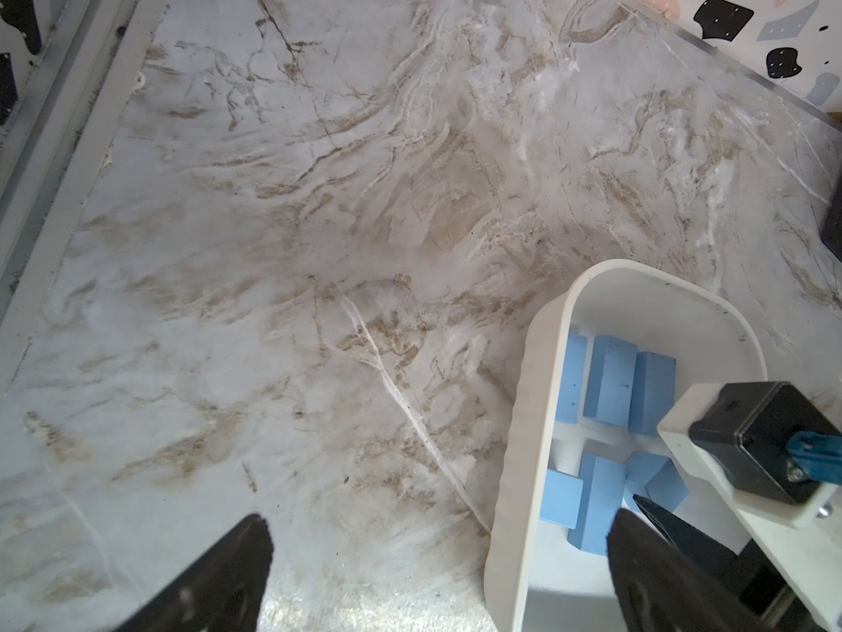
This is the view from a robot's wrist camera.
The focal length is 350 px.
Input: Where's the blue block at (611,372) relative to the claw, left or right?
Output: right
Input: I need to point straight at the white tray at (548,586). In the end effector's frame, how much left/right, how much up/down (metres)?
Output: right by 0.07 metres, then down by 0.17 metres
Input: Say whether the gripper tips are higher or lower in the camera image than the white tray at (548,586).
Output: higher
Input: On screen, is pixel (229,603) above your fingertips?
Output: no
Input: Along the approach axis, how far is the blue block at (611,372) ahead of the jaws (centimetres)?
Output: 16 centimetres
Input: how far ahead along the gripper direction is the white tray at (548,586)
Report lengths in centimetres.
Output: 8 centimetres
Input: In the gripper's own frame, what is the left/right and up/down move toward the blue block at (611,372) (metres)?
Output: right by 0.13 metres, then down by 0.06 metres
